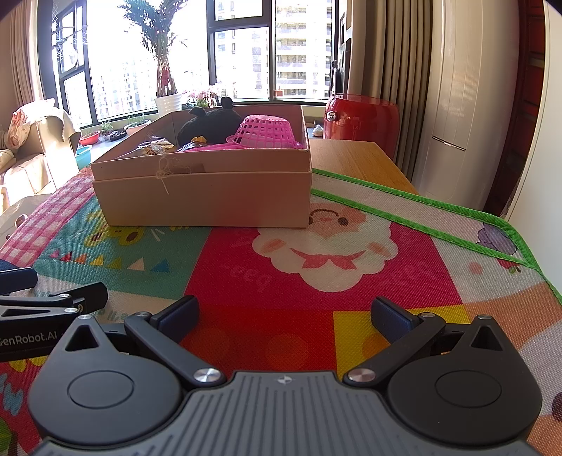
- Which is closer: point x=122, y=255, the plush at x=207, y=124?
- Point x=122, y=255
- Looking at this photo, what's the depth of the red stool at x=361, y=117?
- 733 millimeters
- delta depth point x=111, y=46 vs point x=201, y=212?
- 1924 millimeters
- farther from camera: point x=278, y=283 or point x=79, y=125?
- Point x=79, y=125
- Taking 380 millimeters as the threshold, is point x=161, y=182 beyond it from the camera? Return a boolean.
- False
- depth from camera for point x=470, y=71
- 554 millimeters
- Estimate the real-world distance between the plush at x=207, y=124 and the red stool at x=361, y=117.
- 606 millimeters
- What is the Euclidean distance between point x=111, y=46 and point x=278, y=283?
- 3912 millimeters
